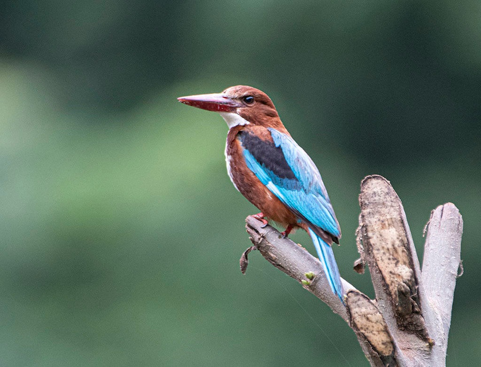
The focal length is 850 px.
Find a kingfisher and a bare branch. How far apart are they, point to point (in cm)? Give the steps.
Kingfisher: pixel (274, 169), depth ~ 78.1 cm
Bare branch: pixel (441, 266), depth ~ 71.6 cm
Gap across the image ~ 16.1 cm
Depth gap = 78.1 - 71.6 = 6.5 cm
Straight-line distance = sqrt(gap across the image**2 + depth gap**2) = sqrt(16.1**2 + 6.5**2) = 17.4 cm
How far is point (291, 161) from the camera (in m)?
0.79
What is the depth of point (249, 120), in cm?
80.7
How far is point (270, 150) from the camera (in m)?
0.79
